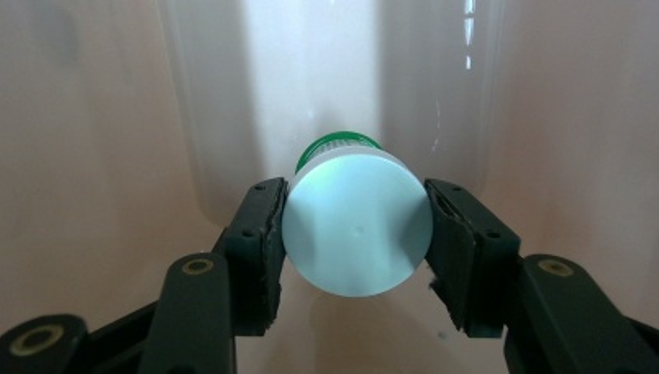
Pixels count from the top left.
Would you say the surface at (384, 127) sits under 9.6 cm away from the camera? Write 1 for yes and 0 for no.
0
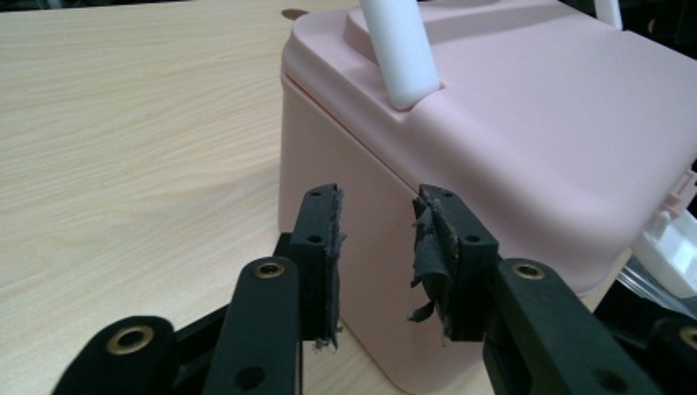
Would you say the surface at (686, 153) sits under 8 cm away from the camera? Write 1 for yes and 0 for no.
0
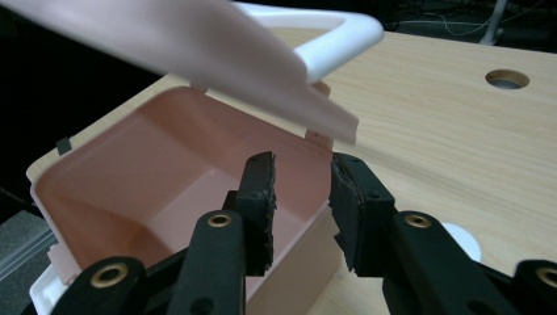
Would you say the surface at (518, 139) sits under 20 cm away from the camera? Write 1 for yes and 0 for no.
0
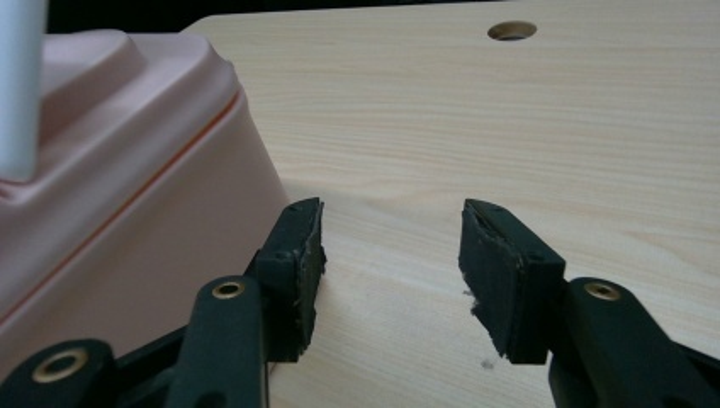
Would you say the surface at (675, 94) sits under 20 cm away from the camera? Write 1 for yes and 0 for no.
0
